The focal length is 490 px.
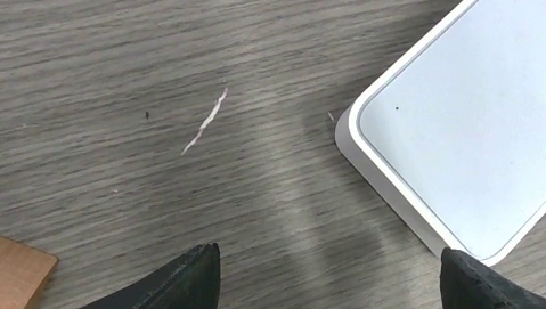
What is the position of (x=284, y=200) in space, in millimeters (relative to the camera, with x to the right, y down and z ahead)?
(4, 16, 168)

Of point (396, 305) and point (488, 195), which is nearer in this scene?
point (488, 195)

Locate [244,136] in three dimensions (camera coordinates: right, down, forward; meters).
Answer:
(-0.009, -0.006, 0.168)

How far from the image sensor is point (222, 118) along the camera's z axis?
16.7cm

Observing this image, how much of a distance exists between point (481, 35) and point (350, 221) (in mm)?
75

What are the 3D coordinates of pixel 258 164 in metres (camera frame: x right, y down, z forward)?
(-0.004, 0.004, 0.167)

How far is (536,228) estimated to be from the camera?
0.586 ft

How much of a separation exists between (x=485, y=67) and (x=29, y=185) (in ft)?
0.478

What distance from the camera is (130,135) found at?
0.164 meters

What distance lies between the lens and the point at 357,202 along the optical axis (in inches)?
6.72

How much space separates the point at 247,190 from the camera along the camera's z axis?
0.167m

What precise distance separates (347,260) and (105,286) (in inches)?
3.10

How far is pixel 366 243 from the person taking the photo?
170 millimetres

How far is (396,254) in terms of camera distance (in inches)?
6.72

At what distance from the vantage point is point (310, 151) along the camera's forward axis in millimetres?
170

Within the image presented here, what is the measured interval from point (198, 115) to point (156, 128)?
14mm

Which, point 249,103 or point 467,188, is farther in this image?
point 249,103

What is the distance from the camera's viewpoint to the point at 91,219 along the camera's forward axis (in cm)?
16.0

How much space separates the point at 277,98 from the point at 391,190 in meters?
0.050

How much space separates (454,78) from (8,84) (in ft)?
0.445
